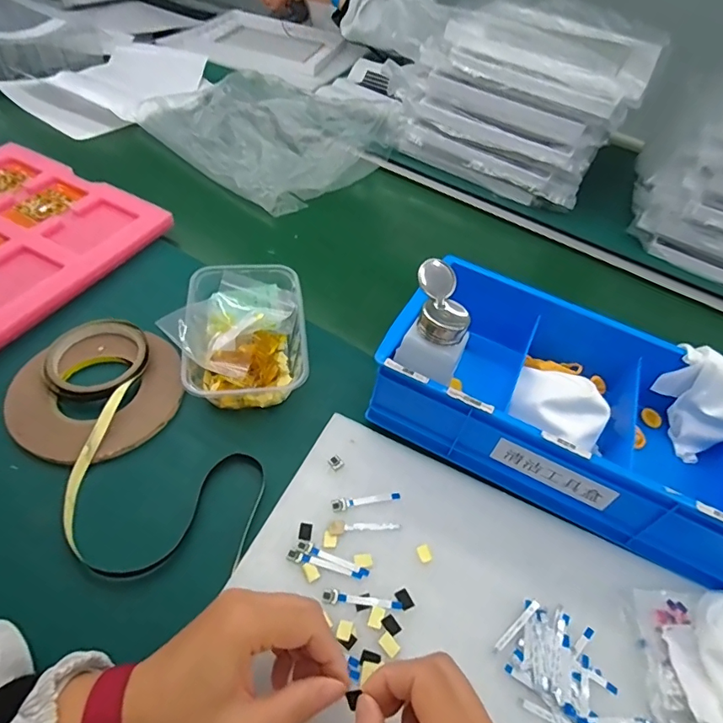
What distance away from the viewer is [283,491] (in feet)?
1.340

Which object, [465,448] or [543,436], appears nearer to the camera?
[543,436]

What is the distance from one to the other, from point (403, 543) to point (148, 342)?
12.62 inches

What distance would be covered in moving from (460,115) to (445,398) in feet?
1.851

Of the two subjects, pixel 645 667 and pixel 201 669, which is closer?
pixel 201 669

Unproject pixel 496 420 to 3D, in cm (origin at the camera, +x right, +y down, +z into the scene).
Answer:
(10.9, 4.8, 38.2)

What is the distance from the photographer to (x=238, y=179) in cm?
70.0

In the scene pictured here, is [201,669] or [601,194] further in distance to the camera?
[601,194]

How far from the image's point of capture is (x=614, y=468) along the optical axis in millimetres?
361

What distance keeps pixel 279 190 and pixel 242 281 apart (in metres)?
0.230

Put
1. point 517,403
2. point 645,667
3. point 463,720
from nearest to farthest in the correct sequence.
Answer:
point 463,720 < point 645,667 < point 517,403

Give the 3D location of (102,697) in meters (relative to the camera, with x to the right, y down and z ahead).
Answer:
(-0.142, 0.184, 0.260)

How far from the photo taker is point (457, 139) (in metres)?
0.768

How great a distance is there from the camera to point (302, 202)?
713 millimetres

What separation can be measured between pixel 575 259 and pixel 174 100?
0.758 metres

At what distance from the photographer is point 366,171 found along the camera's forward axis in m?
0.784

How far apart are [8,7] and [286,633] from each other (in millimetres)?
1190

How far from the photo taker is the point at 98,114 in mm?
765

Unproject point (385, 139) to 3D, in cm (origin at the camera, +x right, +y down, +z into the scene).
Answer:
(4.0, -37.4, 80.0)

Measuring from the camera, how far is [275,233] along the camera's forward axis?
66.6cm

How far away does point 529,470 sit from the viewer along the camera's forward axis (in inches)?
16.02

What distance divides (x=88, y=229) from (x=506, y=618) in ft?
2.041

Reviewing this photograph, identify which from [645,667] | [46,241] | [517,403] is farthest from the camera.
[46,241]
